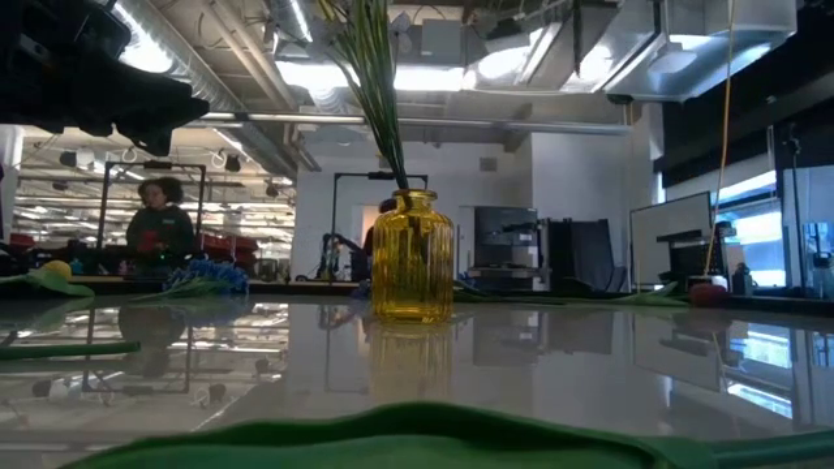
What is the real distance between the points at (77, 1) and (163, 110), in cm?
10.3
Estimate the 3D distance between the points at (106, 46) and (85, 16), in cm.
3.3
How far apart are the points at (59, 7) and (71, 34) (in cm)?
2.7
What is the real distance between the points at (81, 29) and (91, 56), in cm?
5.3
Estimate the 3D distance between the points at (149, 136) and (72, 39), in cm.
9.1
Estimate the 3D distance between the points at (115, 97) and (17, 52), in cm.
6.4
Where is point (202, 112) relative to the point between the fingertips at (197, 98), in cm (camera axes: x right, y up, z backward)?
-0.2, -0.9, -1.4
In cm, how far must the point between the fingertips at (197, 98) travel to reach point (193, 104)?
1.8
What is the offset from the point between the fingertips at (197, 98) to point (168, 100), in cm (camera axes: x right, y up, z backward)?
-1.5, -0.8, 1.8
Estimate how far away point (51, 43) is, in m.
0.349
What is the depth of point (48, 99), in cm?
31.1
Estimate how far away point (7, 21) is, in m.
0.282
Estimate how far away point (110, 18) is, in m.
0.381
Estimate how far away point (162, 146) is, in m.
0.459
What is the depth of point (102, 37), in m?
0.381
